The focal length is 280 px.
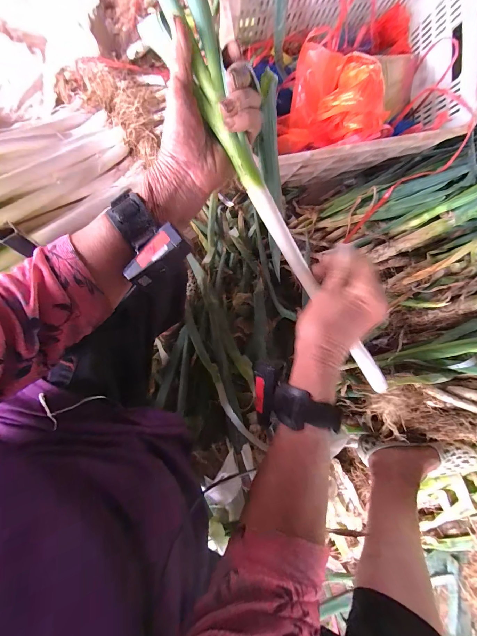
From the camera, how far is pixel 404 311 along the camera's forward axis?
61.4 centimetres

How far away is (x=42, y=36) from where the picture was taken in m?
0.977

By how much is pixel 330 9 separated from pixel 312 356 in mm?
793

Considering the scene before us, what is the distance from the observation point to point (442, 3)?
0.594 meters

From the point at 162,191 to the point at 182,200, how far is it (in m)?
0.021

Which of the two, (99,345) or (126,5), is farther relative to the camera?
(126,5)

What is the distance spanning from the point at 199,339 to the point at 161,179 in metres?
0.428

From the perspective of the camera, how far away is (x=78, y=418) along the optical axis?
33.9 centimetres

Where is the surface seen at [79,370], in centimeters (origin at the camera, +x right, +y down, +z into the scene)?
(-18.9, 6.3, 33.0)

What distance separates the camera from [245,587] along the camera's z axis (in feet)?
0.713

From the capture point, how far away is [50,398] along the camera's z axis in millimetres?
319

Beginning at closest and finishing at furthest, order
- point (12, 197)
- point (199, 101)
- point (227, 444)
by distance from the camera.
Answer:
1. point (199, 101)
2. point (12, 197)
3. point (227, 444)

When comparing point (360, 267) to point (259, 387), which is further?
point (259, 387)

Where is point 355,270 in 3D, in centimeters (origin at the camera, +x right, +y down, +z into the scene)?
(11.2, -4.5, 26.6)

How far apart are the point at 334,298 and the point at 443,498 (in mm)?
717

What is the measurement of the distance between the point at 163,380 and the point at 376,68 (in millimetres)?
799

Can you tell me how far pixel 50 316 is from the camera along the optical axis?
0.882ft

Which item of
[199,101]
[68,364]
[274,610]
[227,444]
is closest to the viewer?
[274,610]

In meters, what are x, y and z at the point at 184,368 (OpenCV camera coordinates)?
(-0.126, 0.117, 0.644)

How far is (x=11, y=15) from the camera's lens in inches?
39.37

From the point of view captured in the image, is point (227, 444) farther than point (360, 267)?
Yes

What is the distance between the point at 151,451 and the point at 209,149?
38.2 cm

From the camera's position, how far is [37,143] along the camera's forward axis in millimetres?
489
